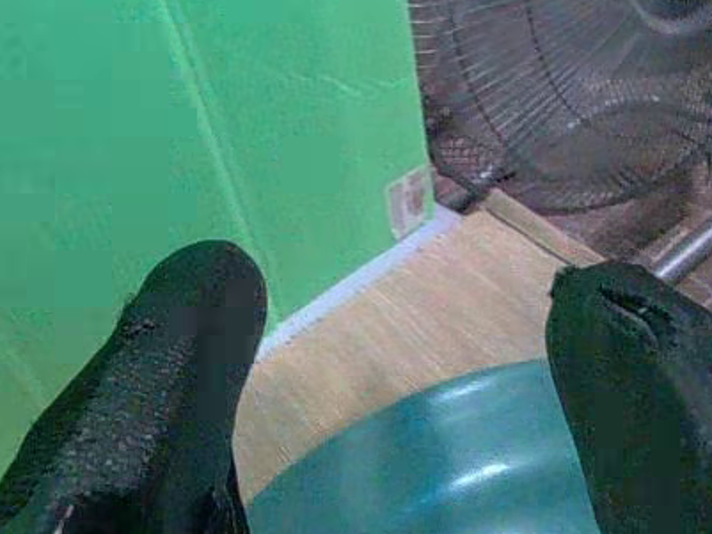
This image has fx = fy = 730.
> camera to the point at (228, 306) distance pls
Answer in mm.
88 millimeters
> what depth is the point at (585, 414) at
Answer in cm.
9.0 centimeters
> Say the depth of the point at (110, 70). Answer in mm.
193 millimeters
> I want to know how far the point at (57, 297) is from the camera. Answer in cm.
21.5 centimeters
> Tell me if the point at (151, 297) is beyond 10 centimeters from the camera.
No
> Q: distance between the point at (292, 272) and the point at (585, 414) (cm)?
19.0 centimeters
